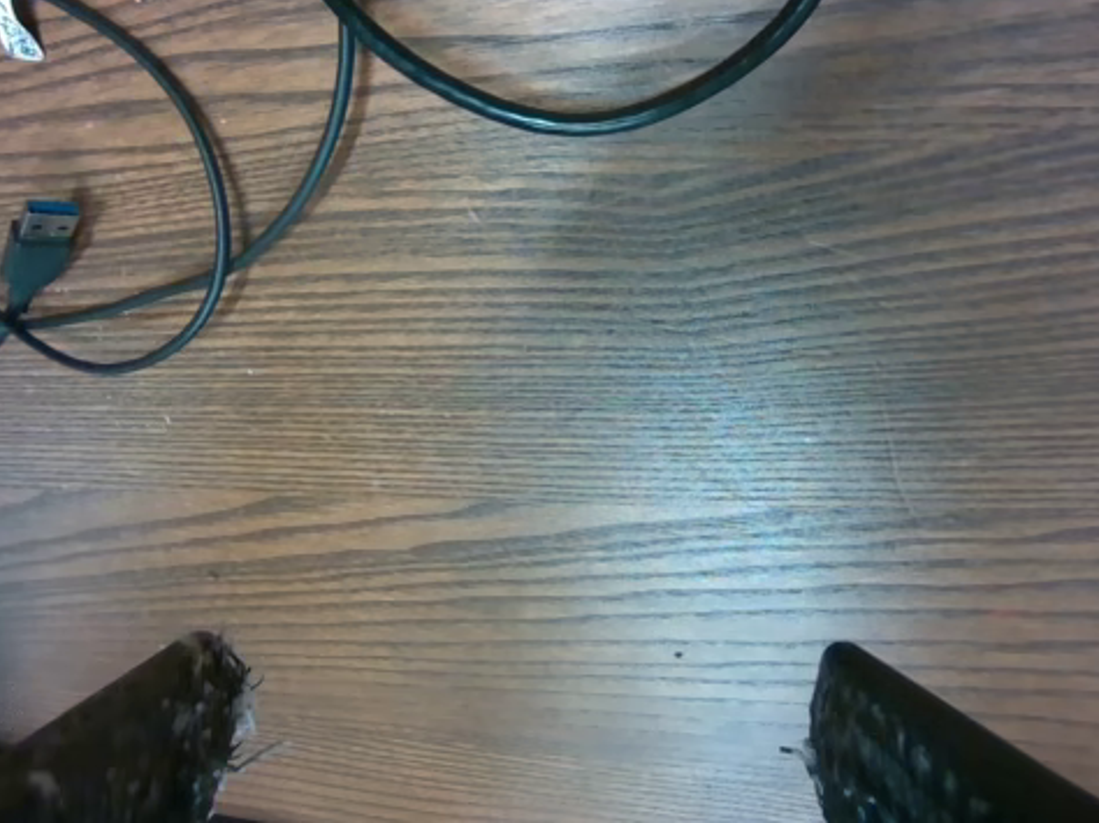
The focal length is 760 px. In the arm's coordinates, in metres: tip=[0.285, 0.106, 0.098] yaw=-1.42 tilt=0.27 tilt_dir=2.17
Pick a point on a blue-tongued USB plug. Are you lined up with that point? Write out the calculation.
Blue-tongued USB plug: pixel (38, 228)
Going straight down, the gripper lands at: (643, 328)
Gap right in the image ≈ -0.172 m
Gap up in the image ≈ 0.011 m
Image right, in the arm's axes = (cos(yaw), sin(yaw)) = (cos(-1.42), sin(-1.42)) = (0.150, -0.989)
Image up, in the arm's axes = (-sin(yaw), cos(yaw)) = (0.989, 0.150)
Move = gap right · image right + gap up · image up = -0.172 · (0.150, -0.989) + 0.011 · (0.989, 0.150) = (-0.015, 0.172) m
New position = tip + move = (0.285, 0.106) + (-0.015, 0.172) = (0.270, 0.278) m
Distance to move = √((-0.015)² + 0.172²) = 0.173 m
Lined up (within 0.02 m)? 0.173 ≥ 0.02, so no
